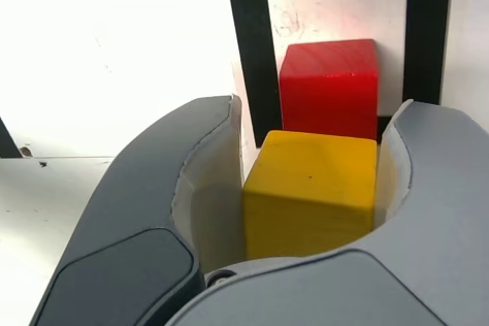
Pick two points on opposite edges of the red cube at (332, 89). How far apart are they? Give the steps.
Physical size ≈ 4.0 cm
Endpoints: (280, 89), (379, 89)
Apparent size = 379 - 280 = 99 px
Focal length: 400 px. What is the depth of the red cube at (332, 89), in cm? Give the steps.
Depth = focal length × physical size / apparent size = 400 × 4.0 / 99 = 16.2 cm
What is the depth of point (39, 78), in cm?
24.2
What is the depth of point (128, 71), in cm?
22.6
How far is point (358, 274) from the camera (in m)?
0.059
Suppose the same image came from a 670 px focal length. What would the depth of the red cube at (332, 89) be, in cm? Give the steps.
Depth = focal length × physical size / apparent size = 670 × 4.0 / 99 = 27.1 cm
